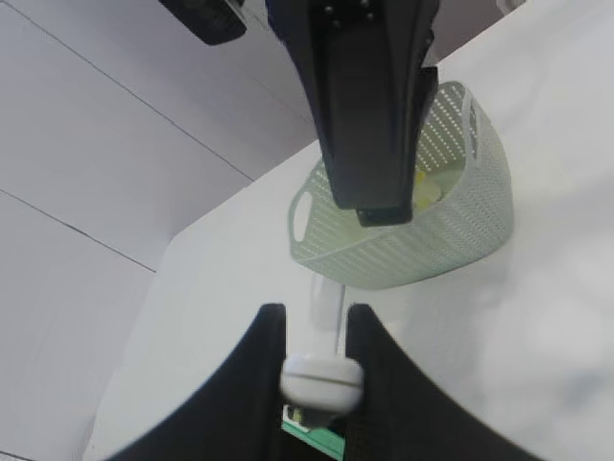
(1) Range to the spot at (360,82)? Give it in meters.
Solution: Somewhere near 0.161m.
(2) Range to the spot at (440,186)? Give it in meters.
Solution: Somewhere near 0.486m.
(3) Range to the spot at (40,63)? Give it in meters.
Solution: Somewhere near 0.975m.
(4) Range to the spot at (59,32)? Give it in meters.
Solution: Somewhere near 1.031m.
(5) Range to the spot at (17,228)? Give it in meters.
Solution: Somewhere near 0.841m.
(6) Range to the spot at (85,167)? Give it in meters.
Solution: Somewhere near 0.969m.
